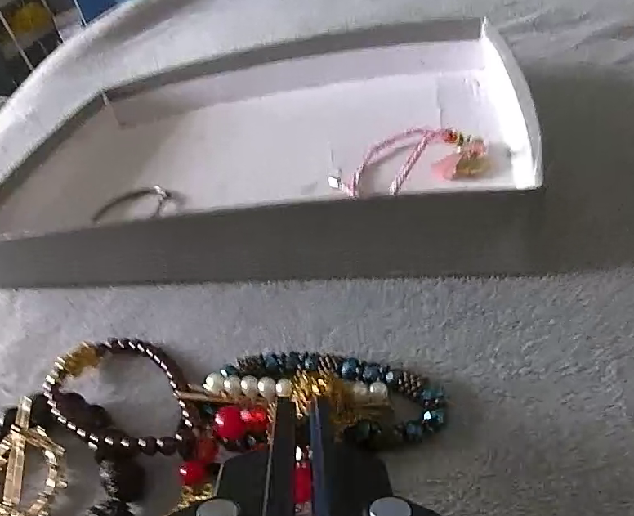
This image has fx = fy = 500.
Input: Pixel (x=532, y=260) is how far from the camera?
A) 16.2 centimetres B) 4.9 centimetres C) 8.9 centimetres
Output: A
Input: Please identify which of pixel (x=24, y=164) and pixel (x=546, y=226) is nearest the camera.
A) pixel (x=546, y=226) B) pixel (x=24, y=164)
Output: A
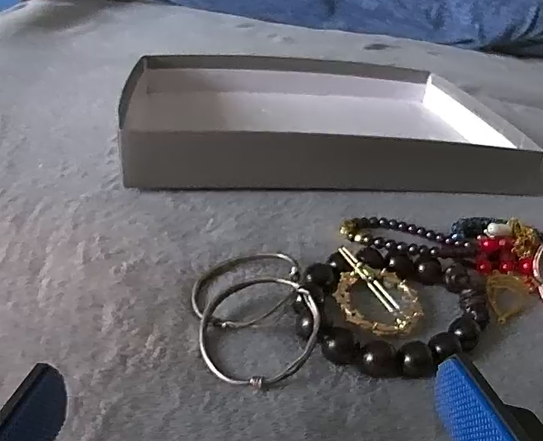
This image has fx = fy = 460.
Input: Pixel (x=538, y=106) is how far from the camera?
A) 33.1 centimetres B) 58.1 centimetres
Output: B
Input: Please identify which of pixel (x=498, y=110) and pixel (x=107, y=416) is nearest the camera.
A) pixel (x=107, y=416) B) pixel (x=498, y=110)
Output: A
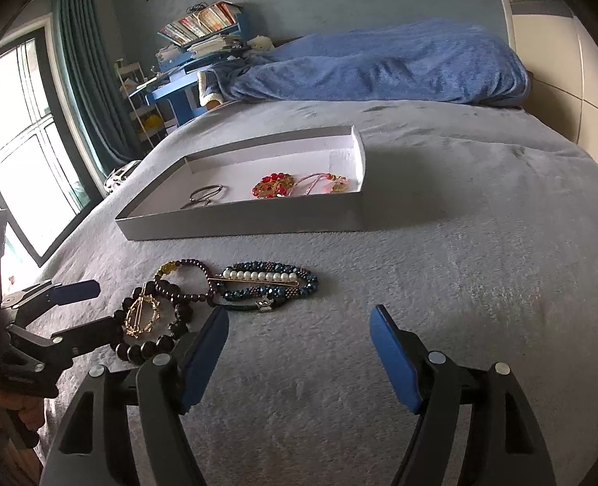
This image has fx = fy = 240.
Input: Pixel (x=455, y=88) is how far from the camera?
A) 125.3 centimetres B) 57.9 centimetres
Output: B
Input: Please identify which of pixel (x=143, y=355) and pixel (x=128, y=230) is nearest the camera.
A) pixel (x=128, y=230) B) pixel (x=143, y=355)
Output: B
